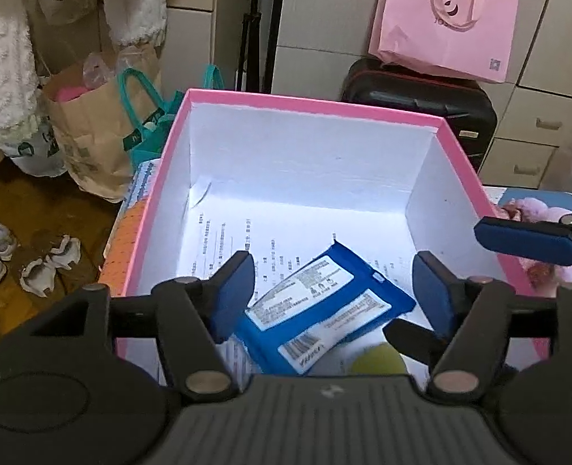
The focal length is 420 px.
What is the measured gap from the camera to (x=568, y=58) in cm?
91.6

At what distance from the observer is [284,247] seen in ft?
1.121

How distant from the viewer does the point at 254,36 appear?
44.61 inches

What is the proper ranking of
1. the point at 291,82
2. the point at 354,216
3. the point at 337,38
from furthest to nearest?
the point at 291,82 > the point at 337,38 > the point at 354,216

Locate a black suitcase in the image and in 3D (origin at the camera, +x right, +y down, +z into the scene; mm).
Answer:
[421,95], at (289, -290, 839)

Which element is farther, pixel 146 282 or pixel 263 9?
pixel 263 9

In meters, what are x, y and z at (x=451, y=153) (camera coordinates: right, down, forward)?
(0.123, -0.057, 0.294)

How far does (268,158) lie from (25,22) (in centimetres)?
61.3

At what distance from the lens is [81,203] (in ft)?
3.811

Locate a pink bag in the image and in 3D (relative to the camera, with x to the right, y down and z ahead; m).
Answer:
(444,21), at (0.337, -0.446, 0.775)

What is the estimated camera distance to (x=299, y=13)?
0.897 metres

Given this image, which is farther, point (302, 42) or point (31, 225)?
point (31, 225)

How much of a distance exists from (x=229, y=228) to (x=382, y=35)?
0.654 m

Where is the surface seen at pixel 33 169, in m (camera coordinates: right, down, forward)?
(-0.707, -0.142, 1.013)

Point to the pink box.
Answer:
(313, 107)

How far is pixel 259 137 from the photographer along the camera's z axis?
320 millimetres

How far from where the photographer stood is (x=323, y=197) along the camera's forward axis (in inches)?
14.42

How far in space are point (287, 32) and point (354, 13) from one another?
0.169m

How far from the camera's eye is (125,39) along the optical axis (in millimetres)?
954

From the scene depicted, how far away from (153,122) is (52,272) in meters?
0.470
